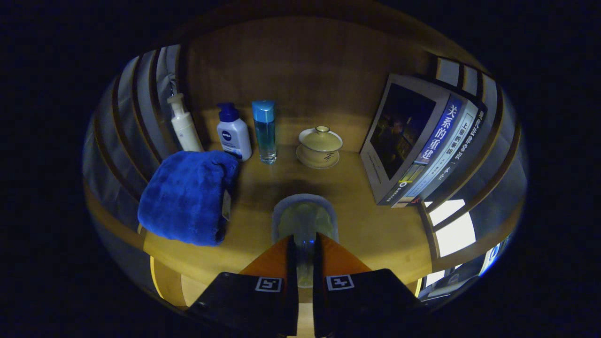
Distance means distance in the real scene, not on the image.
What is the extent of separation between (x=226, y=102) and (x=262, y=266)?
0.34 meters

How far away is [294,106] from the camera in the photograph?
0.924 ft

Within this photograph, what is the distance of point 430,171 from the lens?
171 mm

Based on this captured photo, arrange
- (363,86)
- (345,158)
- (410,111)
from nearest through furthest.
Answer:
(410,111) → (363,86) → (345,158)

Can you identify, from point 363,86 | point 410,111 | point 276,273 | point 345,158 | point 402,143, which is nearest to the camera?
point 276,273

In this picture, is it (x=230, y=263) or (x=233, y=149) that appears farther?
(x=233, y=149)

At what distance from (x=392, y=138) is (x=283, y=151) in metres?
0.23

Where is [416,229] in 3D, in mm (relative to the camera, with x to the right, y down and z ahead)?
(214, 119, 220)

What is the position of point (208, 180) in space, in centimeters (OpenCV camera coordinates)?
(-13.5, 0.8, 18.5)

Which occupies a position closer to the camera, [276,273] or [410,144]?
[276,273]

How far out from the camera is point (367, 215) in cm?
24.6

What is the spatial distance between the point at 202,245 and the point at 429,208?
38.8 centimetres

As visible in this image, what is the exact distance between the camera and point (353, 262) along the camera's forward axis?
0.283 ft

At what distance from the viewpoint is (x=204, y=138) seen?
1.137 feet

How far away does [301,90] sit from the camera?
0.829 feet

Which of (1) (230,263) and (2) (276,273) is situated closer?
(2) (276,273)

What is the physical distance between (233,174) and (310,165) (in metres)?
0.15

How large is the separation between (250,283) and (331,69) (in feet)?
1.10

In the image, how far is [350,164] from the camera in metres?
0.34

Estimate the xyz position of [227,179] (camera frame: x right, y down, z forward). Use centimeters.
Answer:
(-12.0, 0.8, 21.7)

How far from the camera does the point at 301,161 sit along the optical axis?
310 mm

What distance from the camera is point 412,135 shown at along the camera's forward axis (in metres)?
0.17

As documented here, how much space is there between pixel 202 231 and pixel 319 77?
13.32 inches
